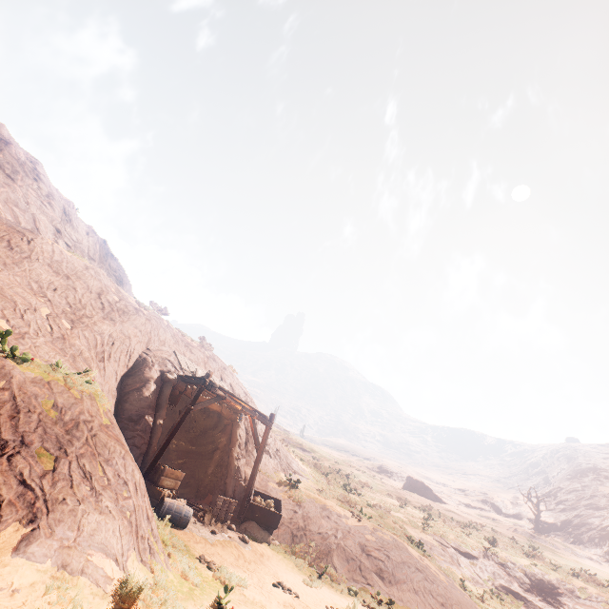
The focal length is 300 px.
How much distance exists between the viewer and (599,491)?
5281 centimetres

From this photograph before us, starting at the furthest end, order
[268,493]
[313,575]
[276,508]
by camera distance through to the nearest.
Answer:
[268,493], [276,508], [313,575]

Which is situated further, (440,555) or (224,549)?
(440,555)

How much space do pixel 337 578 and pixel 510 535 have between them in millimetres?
39088

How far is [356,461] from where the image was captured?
203 feet

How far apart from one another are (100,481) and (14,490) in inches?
55.6

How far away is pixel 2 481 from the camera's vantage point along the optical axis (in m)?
4.63

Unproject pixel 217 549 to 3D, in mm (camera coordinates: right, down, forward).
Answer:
(-2739, 7707, 9578)

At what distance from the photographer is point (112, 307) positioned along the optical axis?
14.2 meters

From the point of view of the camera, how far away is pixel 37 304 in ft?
35.4

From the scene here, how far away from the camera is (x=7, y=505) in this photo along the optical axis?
4445mm

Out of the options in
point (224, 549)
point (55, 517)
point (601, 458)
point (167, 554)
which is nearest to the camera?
point (55, 517)

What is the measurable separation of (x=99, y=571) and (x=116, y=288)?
1465cm

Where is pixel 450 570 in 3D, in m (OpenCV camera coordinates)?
(8.64, 15.74, 18.02)

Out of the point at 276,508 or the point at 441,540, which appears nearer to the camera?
the point at 276,508

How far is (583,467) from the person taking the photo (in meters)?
62.5

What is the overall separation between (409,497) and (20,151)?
5982 centimetres

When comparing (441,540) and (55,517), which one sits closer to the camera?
(55,517)

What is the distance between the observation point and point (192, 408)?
12.0 metres

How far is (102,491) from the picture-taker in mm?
5707

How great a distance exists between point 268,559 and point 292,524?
284 cm

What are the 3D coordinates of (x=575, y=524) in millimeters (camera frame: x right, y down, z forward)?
(40647, 33075, 45719)

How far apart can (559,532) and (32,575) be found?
67451 mm
